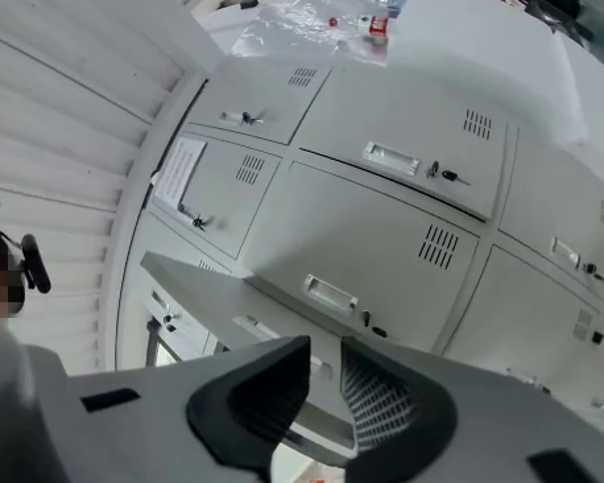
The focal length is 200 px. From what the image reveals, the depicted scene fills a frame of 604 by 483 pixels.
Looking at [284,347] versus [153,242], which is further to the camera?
[153,242]

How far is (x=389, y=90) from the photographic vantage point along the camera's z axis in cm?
36.2

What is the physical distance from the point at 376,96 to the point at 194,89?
1.510m

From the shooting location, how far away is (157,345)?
1.633 metres

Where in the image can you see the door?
(240, 292)

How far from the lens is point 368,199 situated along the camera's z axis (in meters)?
0.363

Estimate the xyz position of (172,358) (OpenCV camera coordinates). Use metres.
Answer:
(-1.243, 1.084, 1.581)

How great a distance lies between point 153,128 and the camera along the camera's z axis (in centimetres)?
122.2

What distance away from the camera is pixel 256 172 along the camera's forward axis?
45.5 cm

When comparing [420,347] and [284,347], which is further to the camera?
[420,347]

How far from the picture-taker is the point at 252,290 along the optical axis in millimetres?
402

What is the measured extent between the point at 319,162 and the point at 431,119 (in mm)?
258

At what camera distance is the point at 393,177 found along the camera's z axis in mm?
347

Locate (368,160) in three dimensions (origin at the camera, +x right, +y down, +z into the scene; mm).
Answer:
(129, -161, 364)

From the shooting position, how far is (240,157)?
476 millimetres

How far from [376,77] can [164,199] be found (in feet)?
2.246

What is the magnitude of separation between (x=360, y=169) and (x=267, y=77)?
0.410m

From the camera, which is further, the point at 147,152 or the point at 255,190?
the point at 147,152
